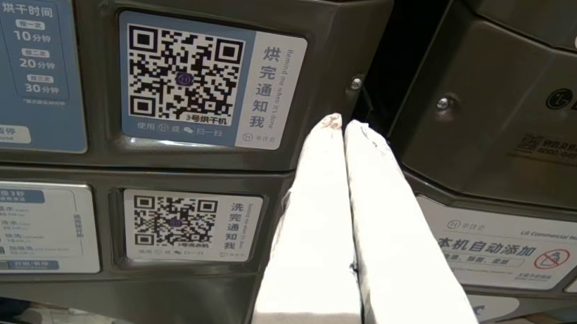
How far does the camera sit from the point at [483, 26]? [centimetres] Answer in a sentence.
The distance between the lens and the point at [483, 26] is 28.0 cm.
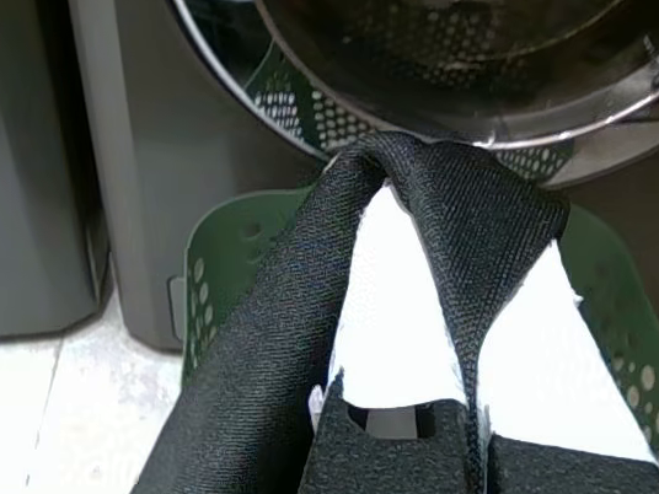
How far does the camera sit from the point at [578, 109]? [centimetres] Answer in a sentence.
The distance between the lens and the point at [578, 109] is 67.9 cm.
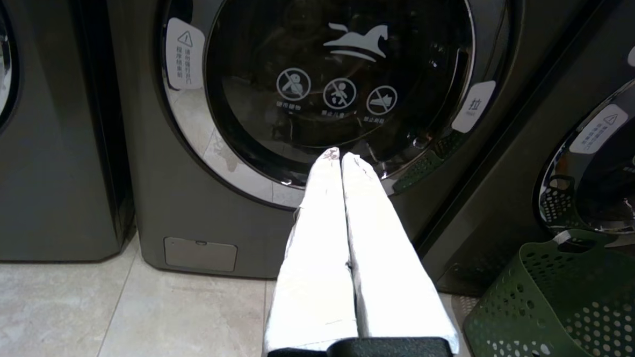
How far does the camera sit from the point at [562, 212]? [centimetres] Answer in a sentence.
The distance between the lens and the point at [562, 212] is 77.7 cm.
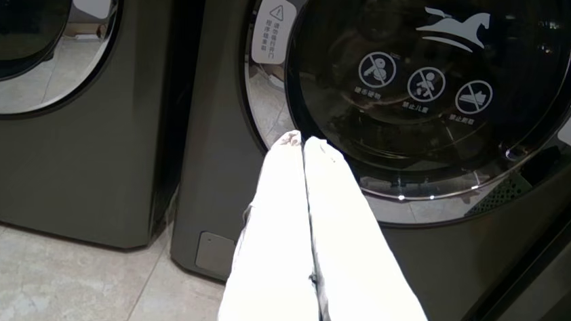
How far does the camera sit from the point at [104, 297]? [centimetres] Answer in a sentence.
The distance between the lens and the point at [104, 297] is 86.7 cm.
